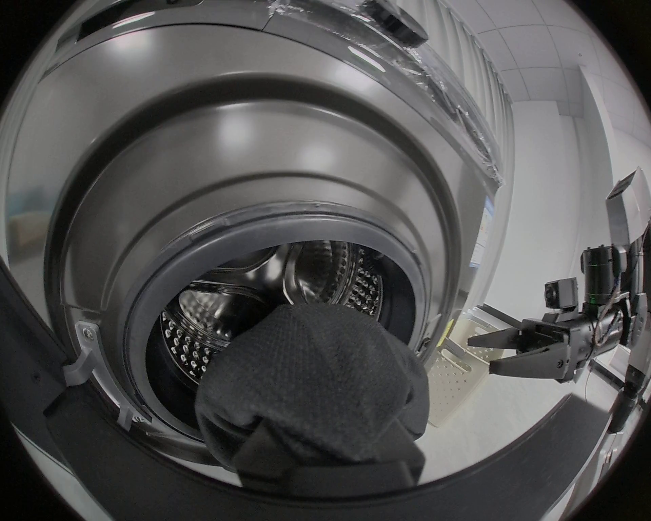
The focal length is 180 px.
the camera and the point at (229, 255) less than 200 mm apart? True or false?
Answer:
True
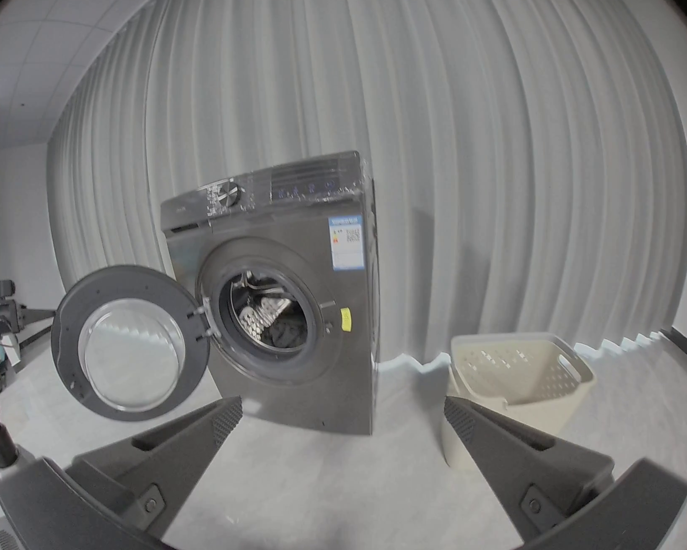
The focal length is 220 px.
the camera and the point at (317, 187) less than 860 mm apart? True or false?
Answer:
True
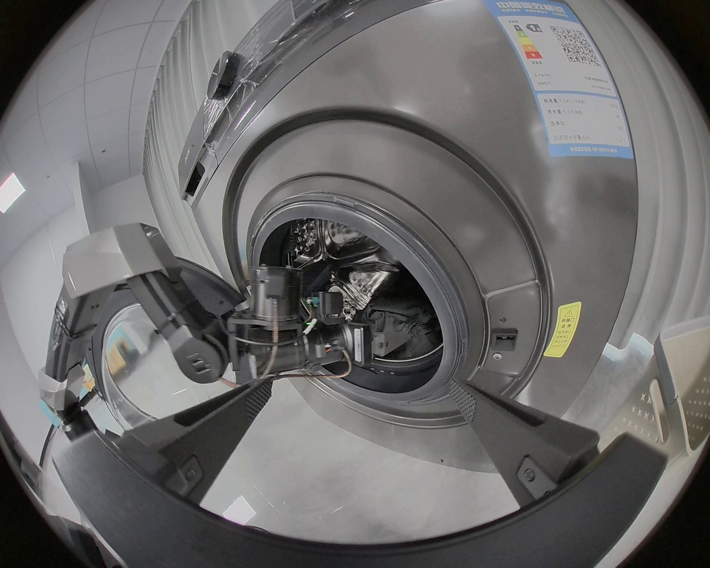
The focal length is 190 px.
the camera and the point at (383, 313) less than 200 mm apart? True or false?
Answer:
False
